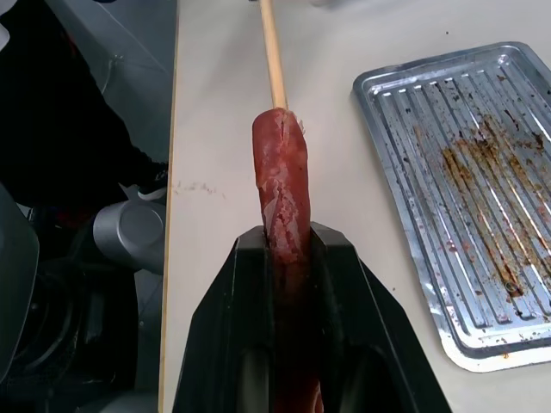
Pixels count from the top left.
in the picture how much farther away the surface at 487,294 is than the sausage seen at 282,185
(A) 10.9 cm (B) 2.0 cm (C) 3.5 cm (D) 6.2 cm
Answer: (A)
Roughly how far is the surface at 371,102 from the sausage seen at 282,185 in the actual scene?
(A) 10.1 cm (B) 20.6 cm
Answer: (B)
What distance separates the surface at 412,230 from the surface at 418,261?
(A) 0.5 cm (B) 2.0 cm (C) 1.0 cm
Answer: (B)
Which is the closer of the two, the surface at 371,102 or the surface at 88,312?
(A) the surface at 88,312 (B) the surface at 371,102
Answer: (B)
The surface at 88,312 from the surface at 487,294, distance?
(A) 145.3 cm (B) 71.4 cm (C) 295.7 cm (D) 35.1 cm
Answer: (D)
